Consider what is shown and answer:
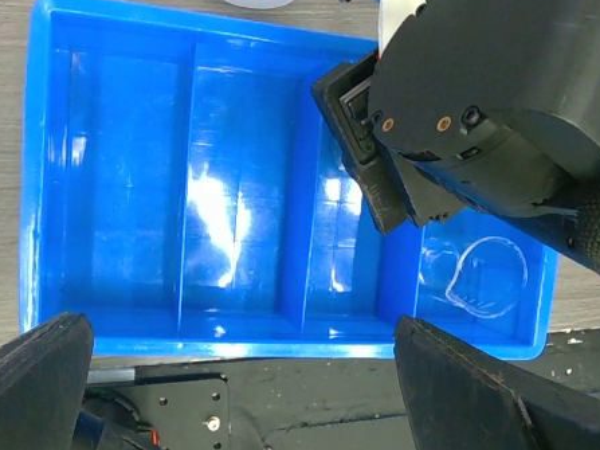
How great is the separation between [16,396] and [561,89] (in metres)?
0.134

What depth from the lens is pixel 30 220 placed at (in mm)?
276

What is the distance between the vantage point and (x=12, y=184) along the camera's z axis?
351 millimetres

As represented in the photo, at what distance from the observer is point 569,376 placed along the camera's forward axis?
1.628ft

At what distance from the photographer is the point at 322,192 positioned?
41.1 centimetres

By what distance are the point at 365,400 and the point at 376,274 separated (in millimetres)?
108

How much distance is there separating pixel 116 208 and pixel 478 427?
1.053 ft

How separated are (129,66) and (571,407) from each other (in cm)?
35.2

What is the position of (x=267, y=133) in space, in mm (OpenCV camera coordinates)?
(-25, -67, 396)

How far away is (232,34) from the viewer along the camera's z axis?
0.999 feet

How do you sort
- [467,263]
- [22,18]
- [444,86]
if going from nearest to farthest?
1. [444,86]
2. [22,18]
3. [467,263]

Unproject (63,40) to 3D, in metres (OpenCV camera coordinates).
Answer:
(-0.144, -0.112, 0.317)

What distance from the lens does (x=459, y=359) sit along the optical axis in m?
0.108

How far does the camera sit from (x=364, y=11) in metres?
0.415

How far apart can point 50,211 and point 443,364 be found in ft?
0.861

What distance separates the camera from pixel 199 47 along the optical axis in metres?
0.332

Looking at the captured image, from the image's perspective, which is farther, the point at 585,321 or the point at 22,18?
the point at 585,321

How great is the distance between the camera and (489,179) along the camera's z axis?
0.537 ft

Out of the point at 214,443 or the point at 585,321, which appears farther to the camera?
the point at 585,321

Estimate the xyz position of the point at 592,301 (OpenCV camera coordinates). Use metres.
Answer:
(0.265, 0.070, 0.497)

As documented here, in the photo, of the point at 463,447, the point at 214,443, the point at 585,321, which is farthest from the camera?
the point at 585,321

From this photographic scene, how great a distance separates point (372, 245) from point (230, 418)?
17.8cm

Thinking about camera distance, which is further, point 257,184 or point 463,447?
point 257,184
